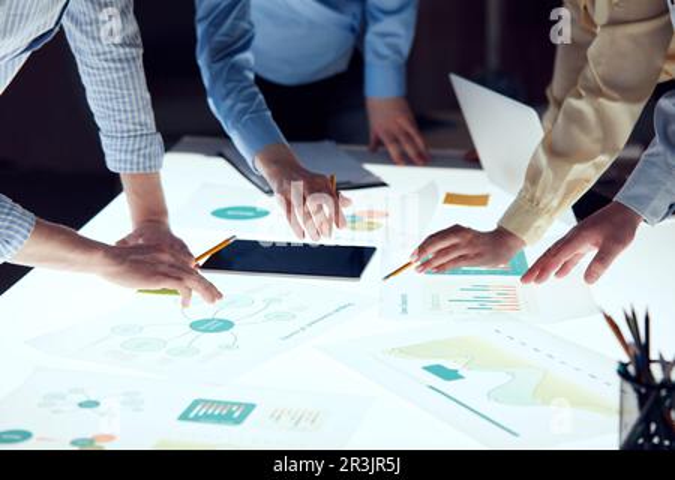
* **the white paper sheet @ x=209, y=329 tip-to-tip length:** 1.0 feet
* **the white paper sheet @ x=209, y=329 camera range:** 4.7 feet
